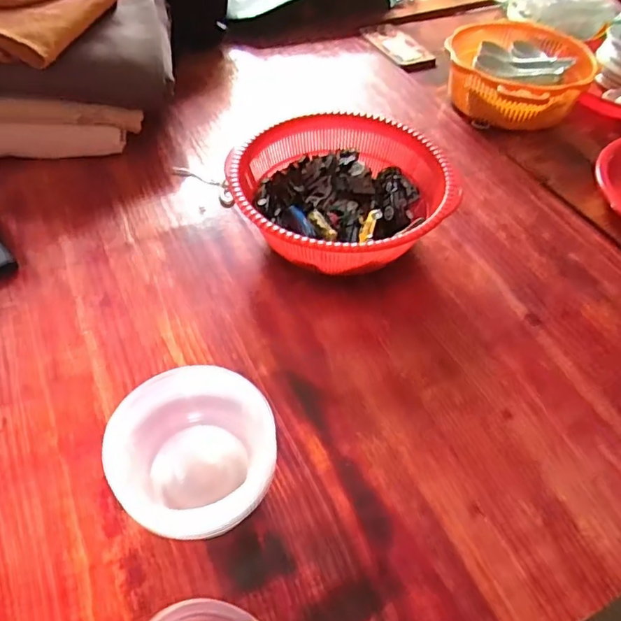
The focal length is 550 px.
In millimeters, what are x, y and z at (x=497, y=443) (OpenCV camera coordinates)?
(165, 117, 482)

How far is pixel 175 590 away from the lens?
40.1cm

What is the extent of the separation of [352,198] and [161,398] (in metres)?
0.32

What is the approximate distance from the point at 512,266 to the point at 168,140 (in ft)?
1.61

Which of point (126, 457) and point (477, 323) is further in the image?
point (477, 323)

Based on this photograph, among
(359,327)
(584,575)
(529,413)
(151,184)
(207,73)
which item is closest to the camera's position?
(584,575)

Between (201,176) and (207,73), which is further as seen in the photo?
(207,73)

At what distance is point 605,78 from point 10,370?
93.3cm

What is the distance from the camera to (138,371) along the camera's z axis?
1.700 feet

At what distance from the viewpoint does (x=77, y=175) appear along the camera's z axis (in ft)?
2.34

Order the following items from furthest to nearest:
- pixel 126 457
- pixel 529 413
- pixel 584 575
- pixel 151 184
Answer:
pixel 151 184, pixel 529 413, pixel 584 575, pixel 126 457

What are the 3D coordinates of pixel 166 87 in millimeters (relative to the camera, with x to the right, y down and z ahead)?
(-190, -294, 719)

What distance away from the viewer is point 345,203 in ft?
2.02

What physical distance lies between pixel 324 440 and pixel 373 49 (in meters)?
0.75

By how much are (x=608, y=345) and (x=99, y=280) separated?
0.54m

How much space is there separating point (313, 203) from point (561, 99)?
423 millimetres

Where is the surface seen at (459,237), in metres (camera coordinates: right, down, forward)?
(0.177, -0.087, 0.647)

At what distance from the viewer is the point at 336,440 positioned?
48.0 cm

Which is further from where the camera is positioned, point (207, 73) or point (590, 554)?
point (207, 73)

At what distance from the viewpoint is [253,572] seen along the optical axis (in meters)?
0.41

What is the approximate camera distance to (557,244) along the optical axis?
0.64 m

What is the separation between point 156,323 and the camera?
0.56 metres

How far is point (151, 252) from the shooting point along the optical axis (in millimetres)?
622
